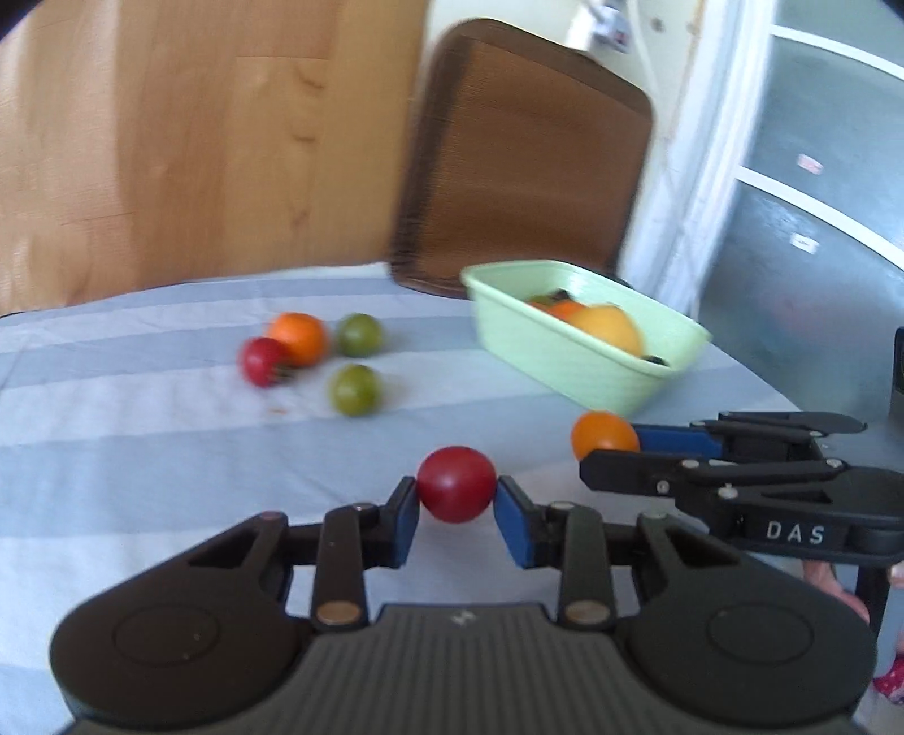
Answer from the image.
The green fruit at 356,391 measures 2.7 centimeters across.
